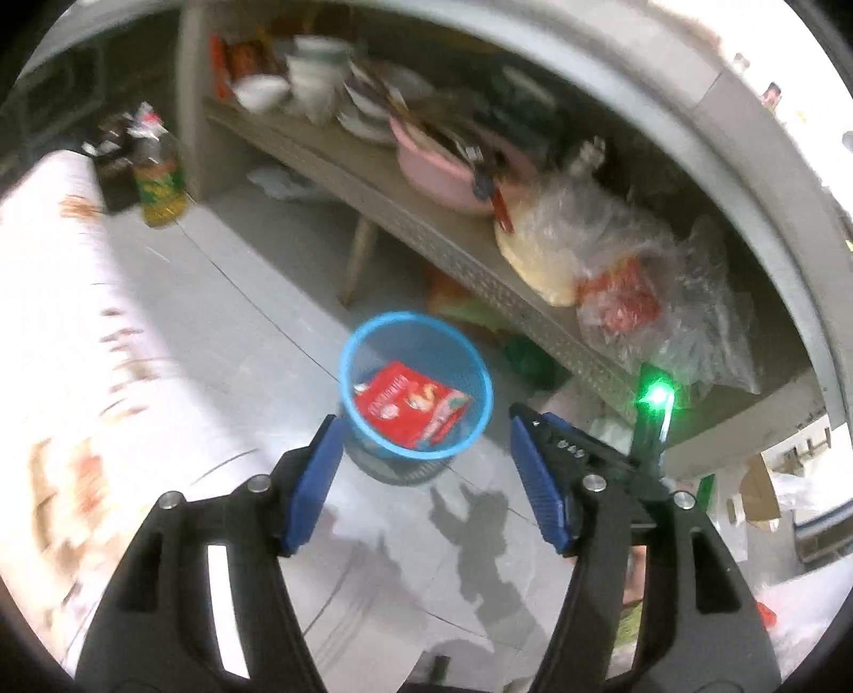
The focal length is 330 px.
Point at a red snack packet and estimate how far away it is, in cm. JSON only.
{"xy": [410, 410], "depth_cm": 58.4}
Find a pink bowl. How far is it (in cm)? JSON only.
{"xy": [445, 181], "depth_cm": 45.5}
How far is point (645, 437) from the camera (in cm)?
19.8
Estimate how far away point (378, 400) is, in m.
0.594
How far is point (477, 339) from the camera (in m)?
0.864
